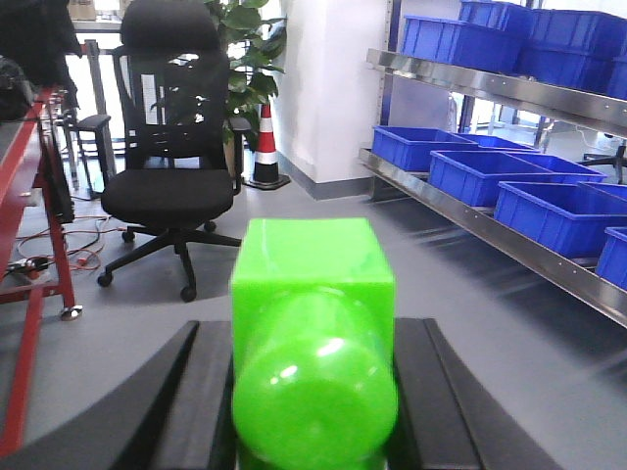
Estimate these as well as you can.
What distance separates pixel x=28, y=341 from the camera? ~1.52 meters
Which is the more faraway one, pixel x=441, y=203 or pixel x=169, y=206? pixel x=441, y=203
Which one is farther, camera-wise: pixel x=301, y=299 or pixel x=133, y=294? pixel x=133, y=294
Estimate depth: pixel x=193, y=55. ~2.09 meters
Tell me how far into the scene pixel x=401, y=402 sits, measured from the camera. ~0.08 meters
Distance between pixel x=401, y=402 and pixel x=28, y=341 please ~1.71 meters
